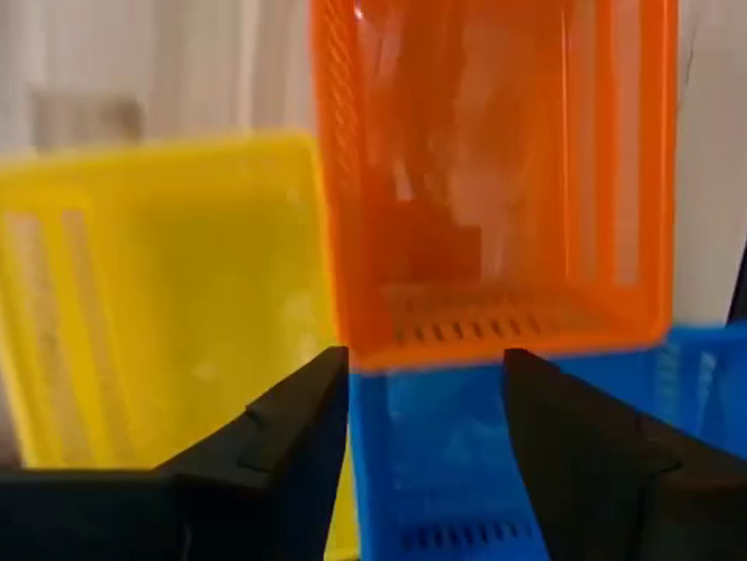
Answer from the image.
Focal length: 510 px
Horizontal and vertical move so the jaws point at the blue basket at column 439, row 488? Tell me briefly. Approximately 1.4 cm right and 12.1 cm down.
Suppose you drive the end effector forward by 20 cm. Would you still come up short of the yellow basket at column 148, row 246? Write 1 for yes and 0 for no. 0
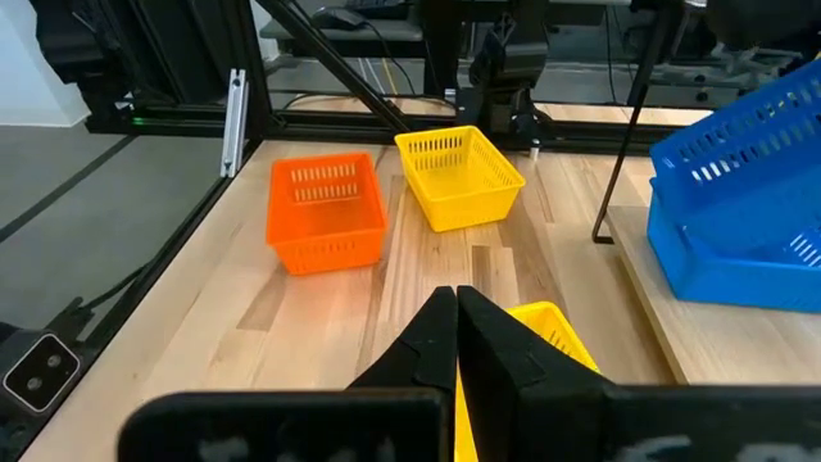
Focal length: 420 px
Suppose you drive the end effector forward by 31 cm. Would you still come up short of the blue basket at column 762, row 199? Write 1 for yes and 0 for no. 0
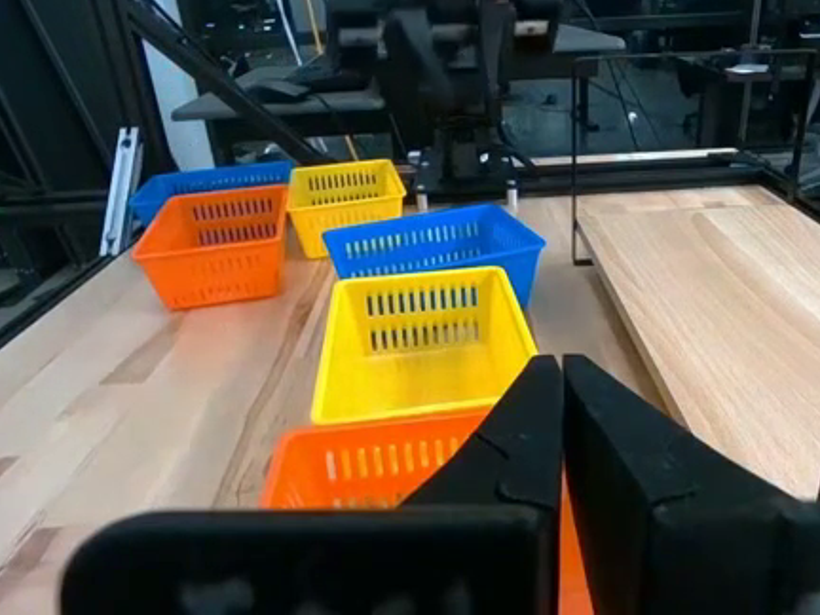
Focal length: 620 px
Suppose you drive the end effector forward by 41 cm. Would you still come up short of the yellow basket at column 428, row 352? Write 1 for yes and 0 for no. 0
